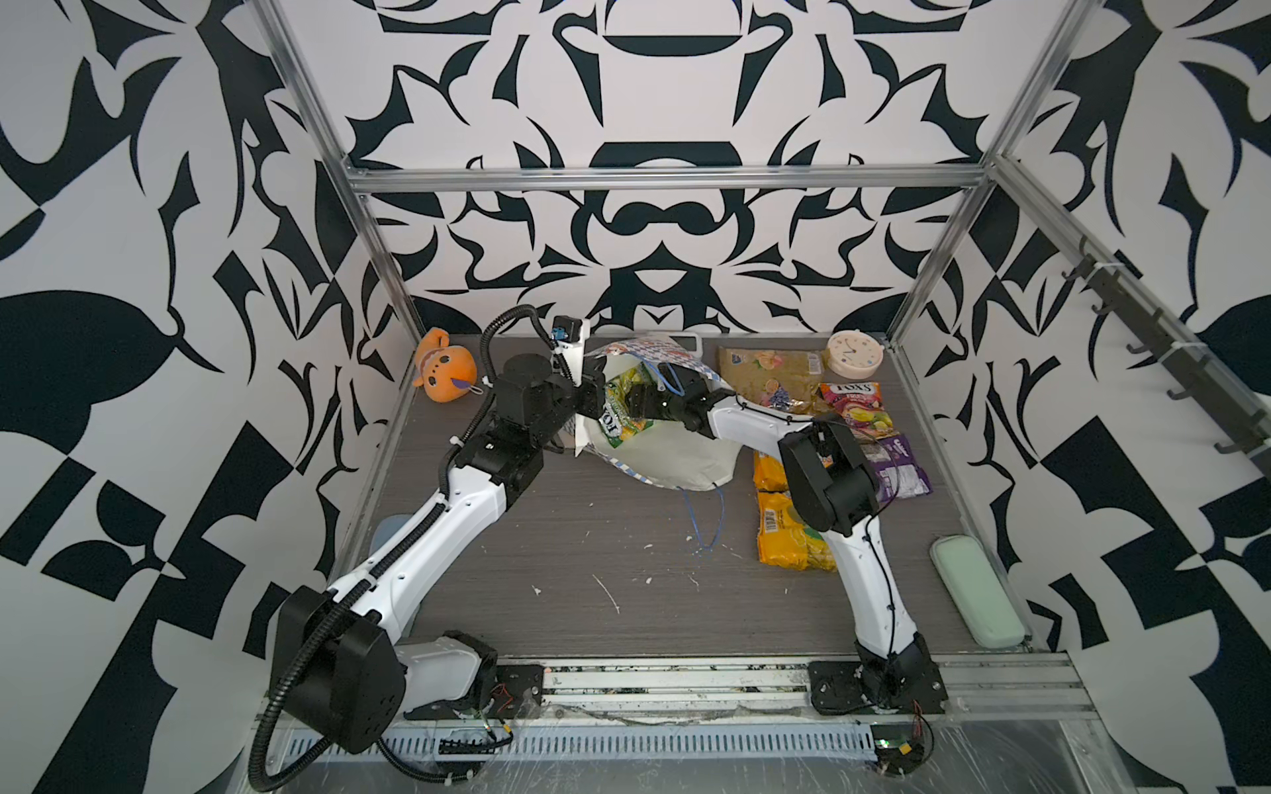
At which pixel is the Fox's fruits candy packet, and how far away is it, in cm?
(860, 403), 107.1 cm
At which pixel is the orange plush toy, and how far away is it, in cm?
(447, 366), 105.8 cm
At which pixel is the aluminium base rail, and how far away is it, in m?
(995, 689), 0.776 m
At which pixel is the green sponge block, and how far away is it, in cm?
(989, 612), 79.3 cm
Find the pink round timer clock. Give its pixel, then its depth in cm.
(857, 354), 116.9 cm
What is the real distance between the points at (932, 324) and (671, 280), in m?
0.60
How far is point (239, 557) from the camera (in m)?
0.70
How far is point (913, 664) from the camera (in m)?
0.66
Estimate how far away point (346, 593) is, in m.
0.42
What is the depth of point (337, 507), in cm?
94.9
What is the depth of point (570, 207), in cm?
101.8
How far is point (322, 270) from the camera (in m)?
0.91
